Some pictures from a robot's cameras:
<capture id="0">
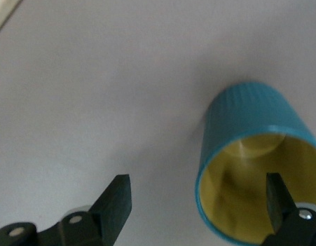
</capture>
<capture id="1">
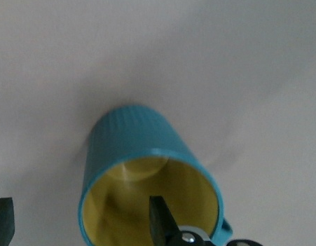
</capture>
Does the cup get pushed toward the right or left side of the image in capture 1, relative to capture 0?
left
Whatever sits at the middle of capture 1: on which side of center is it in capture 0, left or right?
right
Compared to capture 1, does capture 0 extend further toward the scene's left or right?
left
